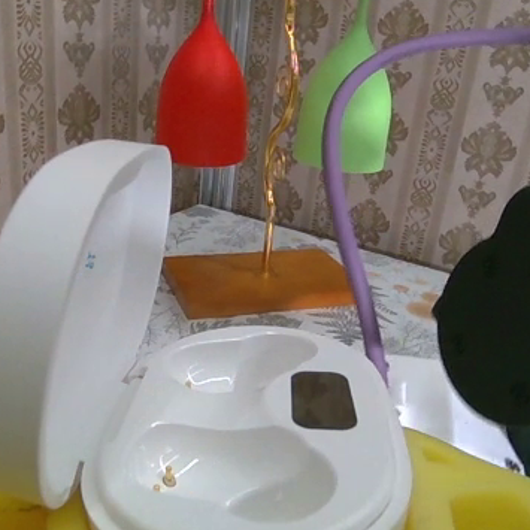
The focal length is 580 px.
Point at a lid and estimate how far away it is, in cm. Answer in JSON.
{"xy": [30, 439], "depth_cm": 5.6}
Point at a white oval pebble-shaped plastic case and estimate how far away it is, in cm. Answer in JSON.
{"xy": [245, 477], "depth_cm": 6.7}
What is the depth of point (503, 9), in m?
0.70
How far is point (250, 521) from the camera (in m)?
0.06
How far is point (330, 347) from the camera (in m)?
0.09
